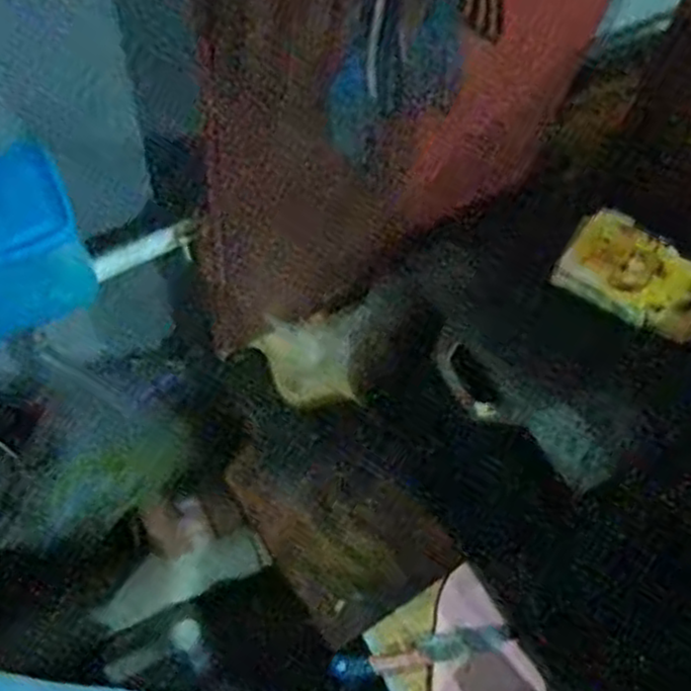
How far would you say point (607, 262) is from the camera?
2.610 feet

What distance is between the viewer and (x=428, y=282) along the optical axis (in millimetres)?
872

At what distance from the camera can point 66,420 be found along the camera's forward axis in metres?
0.926

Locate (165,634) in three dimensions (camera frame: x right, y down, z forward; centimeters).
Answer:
(-29.5, 47.4, 120.4)

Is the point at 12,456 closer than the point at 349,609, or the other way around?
the point at 349,609

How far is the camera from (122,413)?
38.72 inches

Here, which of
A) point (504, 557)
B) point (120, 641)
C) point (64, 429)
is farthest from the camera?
point (120, 641)

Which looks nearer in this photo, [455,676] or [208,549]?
[455,676]

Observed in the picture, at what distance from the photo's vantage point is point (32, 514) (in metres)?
0.945

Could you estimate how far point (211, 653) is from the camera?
1207 mm

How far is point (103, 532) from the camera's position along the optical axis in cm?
110.5

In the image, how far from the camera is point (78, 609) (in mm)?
1168

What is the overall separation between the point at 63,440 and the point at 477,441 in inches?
20.16

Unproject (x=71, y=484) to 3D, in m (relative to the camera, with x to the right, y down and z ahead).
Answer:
(-0.362, 0.183, 0.973)

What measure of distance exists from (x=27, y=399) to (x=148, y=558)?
442 millimetres

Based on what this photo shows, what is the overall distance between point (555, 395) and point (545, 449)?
6.3cm

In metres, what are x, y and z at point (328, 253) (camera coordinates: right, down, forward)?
(-0.021, -0.109, 0.905)

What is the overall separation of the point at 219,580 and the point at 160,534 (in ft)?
0.447

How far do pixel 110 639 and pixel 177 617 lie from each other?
4.40 inches

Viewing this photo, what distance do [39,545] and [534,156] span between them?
79.0 cm

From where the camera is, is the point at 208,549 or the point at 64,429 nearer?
the point at 64,429

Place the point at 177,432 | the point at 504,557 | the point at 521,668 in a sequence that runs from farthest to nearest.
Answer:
the point at 177,432 > the point at 504,557 > the point at 521,668

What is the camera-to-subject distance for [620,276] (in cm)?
78.8
